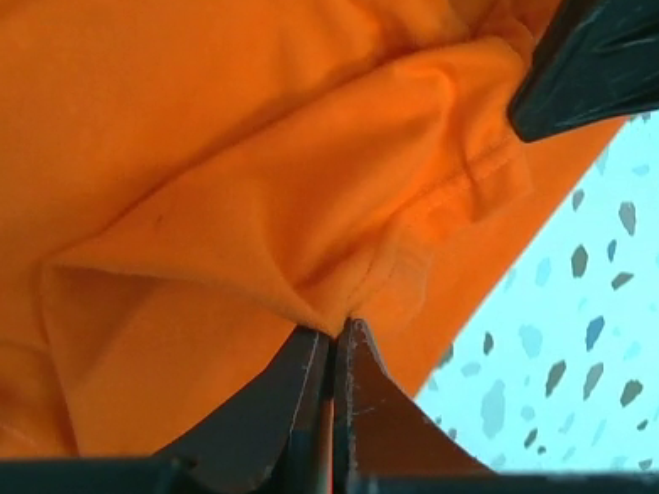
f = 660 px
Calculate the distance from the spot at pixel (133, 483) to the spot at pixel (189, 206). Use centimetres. 15.7 centimetres
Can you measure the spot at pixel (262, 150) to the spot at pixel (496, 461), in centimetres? 19.5 centimetres
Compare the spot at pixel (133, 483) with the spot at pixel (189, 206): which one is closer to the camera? the spot at pixel (133, 483)
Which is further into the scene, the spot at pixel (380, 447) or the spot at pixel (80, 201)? the spot at pixel (80, 201)
